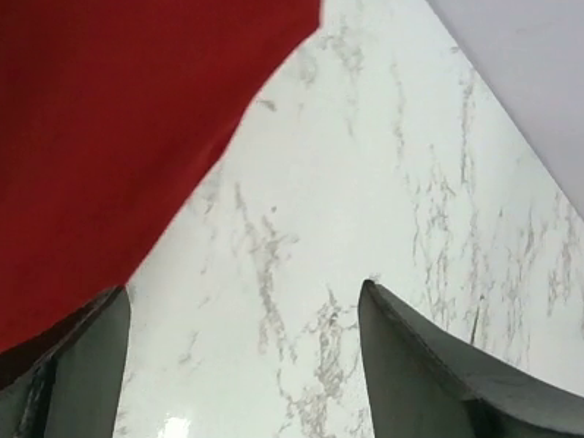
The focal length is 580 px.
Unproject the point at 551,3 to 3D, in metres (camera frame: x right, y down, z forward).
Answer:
(0.189, -0.158, 0.436)

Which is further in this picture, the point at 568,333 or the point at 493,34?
the point at 568,333

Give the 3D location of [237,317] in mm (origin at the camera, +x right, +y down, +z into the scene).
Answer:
(-31, 56, 324)

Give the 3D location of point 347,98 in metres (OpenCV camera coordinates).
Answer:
(0.037, -0.081, 0.394)

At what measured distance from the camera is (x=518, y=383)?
8.7 cm

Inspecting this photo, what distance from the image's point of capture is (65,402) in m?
0.094

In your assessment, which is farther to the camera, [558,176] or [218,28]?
[558,176]

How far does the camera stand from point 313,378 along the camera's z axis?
36.9 centimetres

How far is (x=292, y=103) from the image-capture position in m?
0.356

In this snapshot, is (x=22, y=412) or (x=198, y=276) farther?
(x=198, y=276)

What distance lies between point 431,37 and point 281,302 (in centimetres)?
25.8

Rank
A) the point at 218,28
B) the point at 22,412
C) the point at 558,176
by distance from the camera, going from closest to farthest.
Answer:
the point at 22,412
the point at 218,28
the point at 558,176

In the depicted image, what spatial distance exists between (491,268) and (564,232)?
0.579ft

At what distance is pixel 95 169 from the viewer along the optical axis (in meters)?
0.243

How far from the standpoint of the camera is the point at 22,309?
0.227 meters

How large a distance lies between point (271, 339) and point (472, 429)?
0.894ft

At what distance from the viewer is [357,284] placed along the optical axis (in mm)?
400

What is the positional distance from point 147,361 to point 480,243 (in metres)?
0.345

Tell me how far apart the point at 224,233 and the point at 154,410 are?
0.329ft

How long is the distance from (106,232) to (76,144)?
0.041 metres

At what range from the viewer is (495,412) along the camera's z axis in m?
0.072

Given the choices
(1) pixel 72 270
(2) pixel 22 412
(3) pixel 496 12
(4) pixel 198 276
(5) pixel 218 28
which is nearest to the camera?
(2) pixel 22 412

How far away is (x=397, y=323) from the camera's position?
0.377ft
